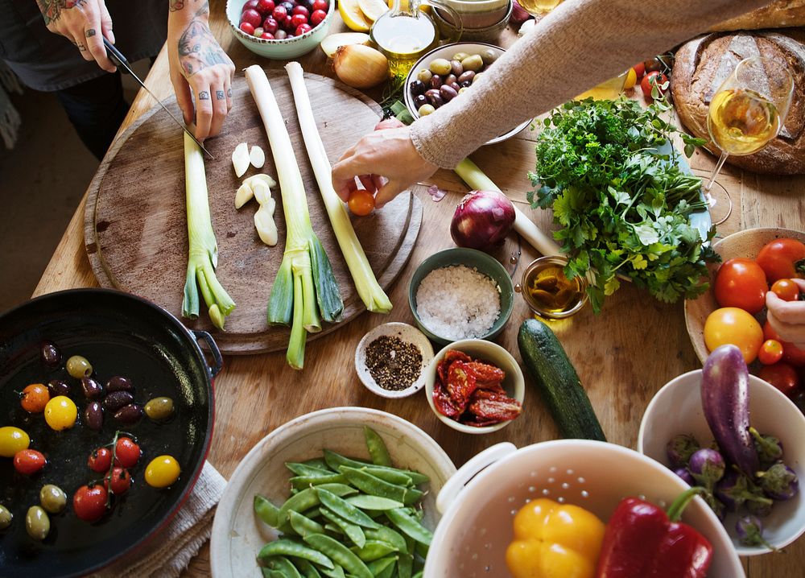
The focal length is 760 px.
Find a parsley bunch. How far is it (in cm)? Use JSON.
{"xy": [621, 198], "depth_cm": 85.8}
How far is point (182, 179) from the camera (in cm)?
102.1
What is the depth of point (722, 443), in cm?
70.1
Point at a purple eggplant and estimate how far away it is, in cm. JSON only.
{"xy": [728, 406], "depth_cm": 69.1}
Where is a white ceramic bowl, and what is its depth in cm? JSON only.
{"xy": [448, 55], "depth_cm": 107.2}
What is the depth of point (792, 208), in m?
0.966
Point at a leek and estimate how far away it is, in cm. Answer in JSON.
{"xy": [299, 241], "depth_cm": 93.8}
